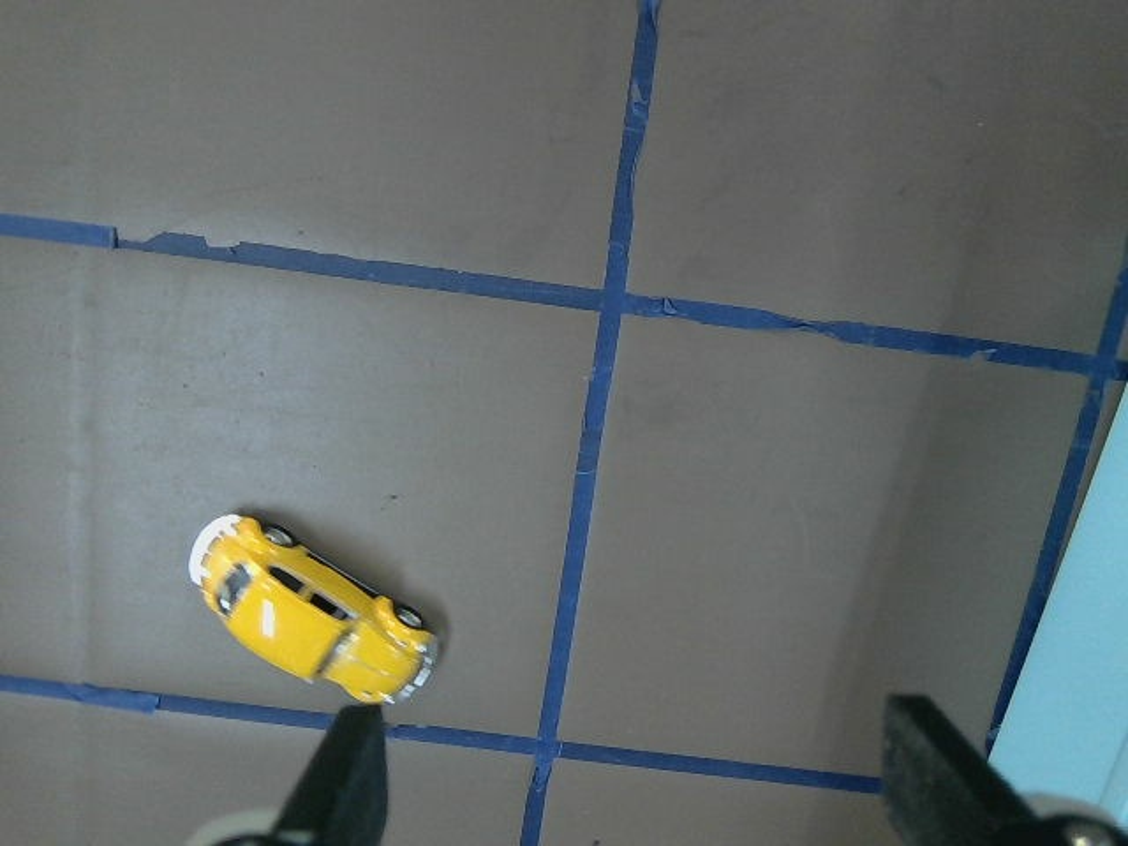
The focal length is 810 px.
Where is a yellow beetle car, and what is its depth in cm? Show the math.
Pixel: (304, 615)
Edges: (194, 544), (420, 685)
Size in pixels = sqrt((420 - 194)**2 + (685 - 544)**2) = 266 px
True size ~ 13.5 cm
Distance from the camera = focal length * true size / size in pixels = 810 * 13.5 / 266 = 41.1 cm
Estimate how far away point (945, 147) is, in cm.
36.7
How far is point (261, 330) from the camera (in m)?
0.386
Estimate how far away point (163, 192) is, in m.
0.372
